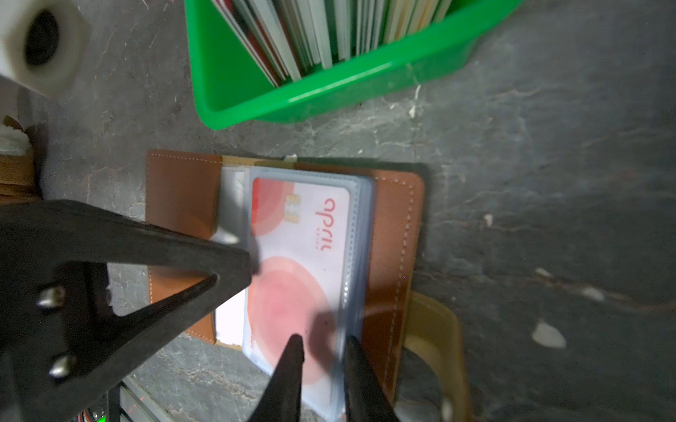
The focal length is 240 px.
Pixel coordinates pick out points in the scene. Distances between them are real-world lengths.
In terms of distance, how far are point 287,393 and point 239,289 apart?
56 mm

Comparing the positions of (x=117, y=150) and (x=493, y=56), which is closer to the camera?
(x=493, y=56)

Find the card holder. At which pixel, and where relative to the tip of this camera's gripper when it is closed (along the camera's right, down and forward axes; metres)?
(392, 227), offset (0.027, -0.045, -0.006)

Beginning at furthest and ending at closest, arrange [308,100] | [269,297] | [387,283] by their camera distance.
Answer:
[269,297] → [387,283] → [308,100]

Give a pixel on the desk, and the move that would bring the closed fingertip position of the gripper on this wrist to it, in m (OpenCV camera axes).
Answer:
(548, 183), offset (0.069, -0.059, -0.024)

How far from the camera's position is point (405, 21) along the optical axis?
0.072 metres

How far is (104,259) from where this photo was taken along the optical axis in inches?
3.15

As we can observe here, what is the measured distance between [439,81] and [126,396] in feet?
1.162

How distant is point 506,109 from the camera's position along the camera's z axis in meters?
0.074

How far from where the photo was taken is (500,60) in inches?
2.92

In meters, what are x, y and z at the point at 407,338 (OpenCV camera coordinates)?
(0.033, 0.046, 0.092)

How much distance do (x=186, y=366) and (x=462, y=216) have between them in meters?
0.206

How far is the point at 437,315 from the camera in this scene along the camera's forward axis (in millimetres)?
86

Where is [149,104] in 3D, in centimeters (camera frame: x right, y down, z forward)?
(-12.9, -7.5, 17.6)

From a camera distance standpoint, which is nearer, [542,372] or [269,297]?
[542,372]

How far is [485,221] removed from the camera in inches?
3.11

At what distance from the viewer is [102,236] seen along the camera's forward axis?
80mm

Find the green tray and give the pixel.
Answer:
(329,95)

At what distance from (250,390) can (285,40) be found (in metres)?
0.170

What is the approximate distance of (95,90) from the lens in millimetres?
221
